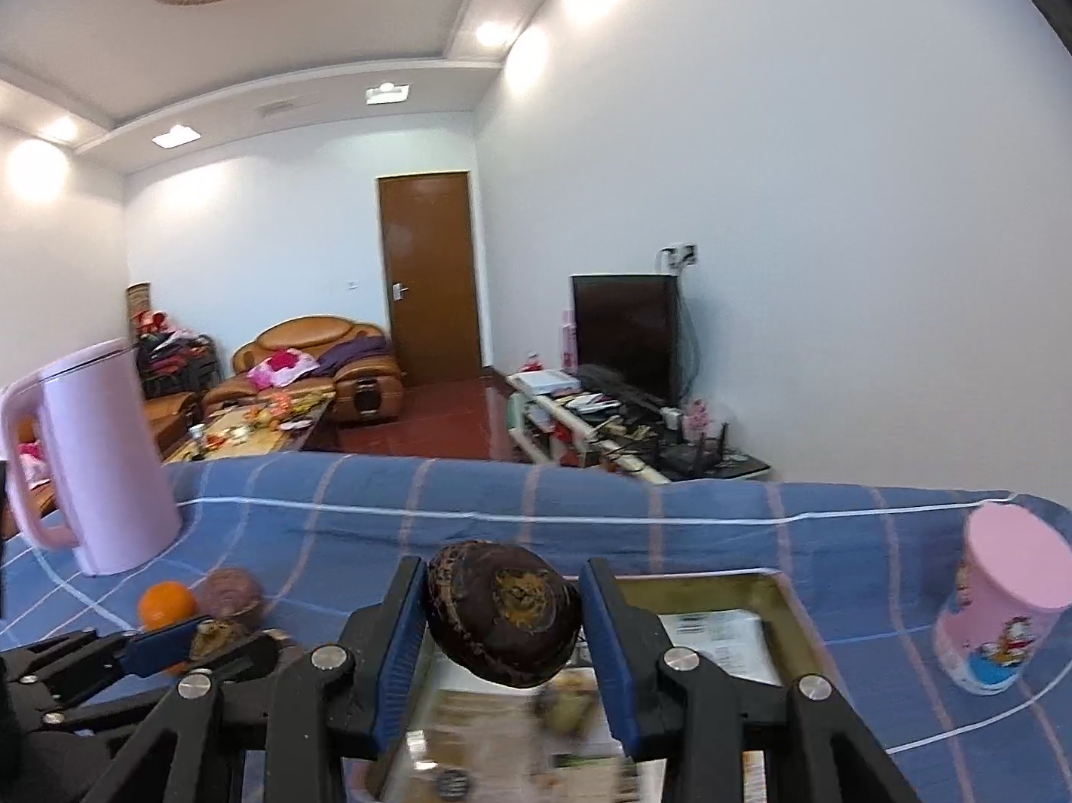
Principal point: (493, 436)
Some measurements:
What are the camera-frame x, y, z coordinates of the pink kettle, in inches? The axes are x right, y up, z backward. -14.6, -2.0, -13.0
